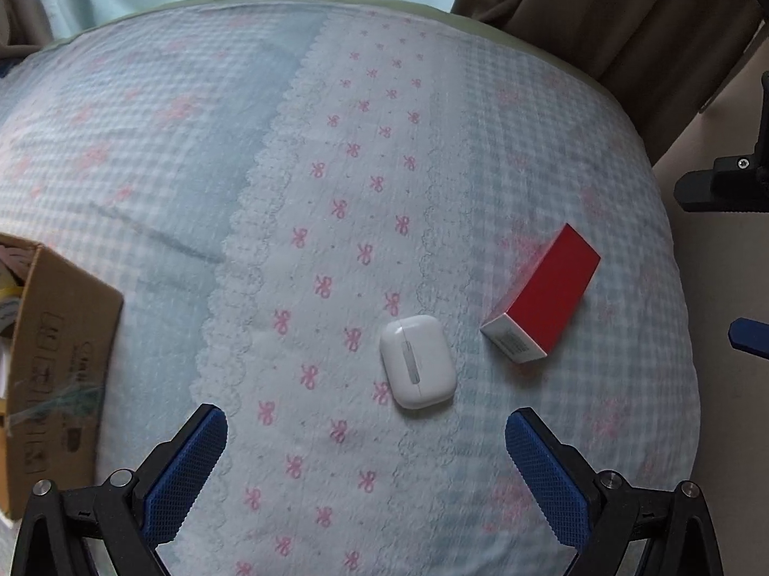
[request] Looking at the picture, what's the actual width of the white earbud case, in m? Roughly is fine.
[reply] Around 0.05 meters
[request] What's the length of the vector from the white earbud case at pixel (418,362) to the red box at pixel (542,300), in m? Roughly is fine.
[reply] Around 0.10 meters
